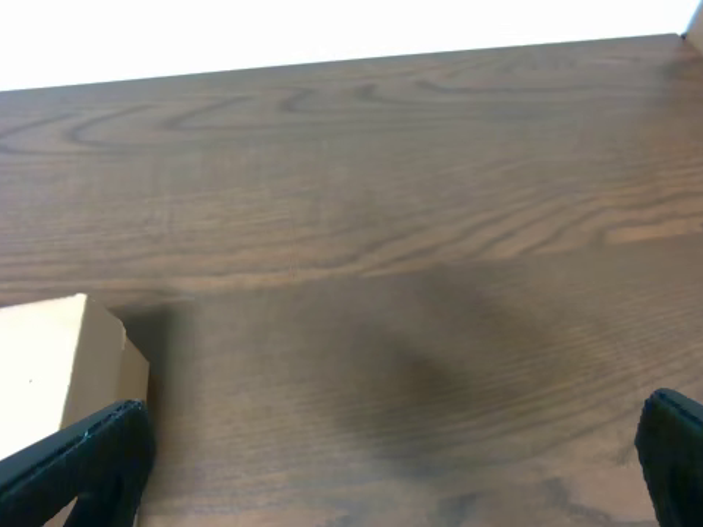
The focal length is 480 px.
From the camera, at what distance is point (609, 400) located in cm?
33.0

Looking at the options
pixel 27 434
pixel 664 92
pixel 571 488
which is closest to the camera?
pixel 27 434

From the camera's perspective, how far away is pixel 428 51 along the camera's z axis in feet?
2.058

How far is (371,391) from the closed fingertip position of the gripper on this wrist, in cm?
25.8

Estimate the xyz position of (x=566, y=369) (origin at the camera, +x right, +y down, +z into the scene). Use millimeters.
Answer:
(161, 80, 347)

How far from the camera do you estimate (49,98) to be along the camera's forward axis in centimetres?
58.8

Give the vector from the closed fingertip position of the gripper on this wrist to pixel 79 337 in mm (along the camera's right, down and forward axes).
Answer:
(-154, 6, 174)

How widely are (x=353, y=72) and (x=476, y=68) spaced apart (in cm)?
15.9

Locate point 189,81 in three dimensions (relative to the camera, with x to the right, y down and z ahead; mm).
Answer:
(-201, -228, 602)

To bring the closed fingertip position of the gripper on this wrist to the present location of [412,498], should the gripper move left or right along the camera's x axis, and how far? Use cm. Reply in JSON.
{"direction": "right", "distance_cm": 3.4}

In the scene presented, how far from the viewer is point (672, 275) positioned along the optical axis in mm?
392

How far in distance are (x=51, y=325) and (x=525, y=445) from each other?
301mm

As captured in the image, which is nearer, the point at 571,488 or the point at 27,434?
the point at 27,434

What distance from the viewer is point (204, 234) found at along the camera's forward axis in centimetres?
44.5

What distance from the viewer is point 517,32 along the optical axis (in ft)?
2.035

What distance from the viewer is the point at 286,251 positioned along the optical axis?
43.0 centimetres

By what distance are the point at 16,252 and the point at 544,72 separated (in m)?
0.613

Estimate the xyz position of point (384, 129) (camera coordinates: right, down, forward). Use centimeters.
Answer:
(3.8, -15.0, 53.0)

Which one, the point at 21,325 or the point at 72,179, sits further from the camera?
the point at 72,179

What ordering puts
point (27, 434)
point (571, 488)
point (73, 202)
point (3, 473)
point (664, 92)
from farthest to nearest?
point (664, 92), point (73, 202), point (571, 488), point (27, 434), point (3, 473)

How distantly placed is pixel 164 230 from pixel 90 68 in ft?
0.949

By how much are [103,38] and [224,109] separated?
0.535 feet

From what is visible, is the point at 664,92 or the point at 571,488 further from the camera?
the point at 664,92

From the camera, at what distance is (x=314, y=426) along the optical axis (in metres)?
0.332

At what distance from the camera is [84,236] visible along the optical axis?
0.450 meters

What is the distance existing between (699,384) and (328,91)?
48.0cm

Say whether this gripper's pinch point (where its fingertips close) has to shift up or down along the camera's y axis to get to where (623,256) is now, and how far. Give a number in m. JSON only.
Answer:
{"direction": "up", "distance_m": 0.040}
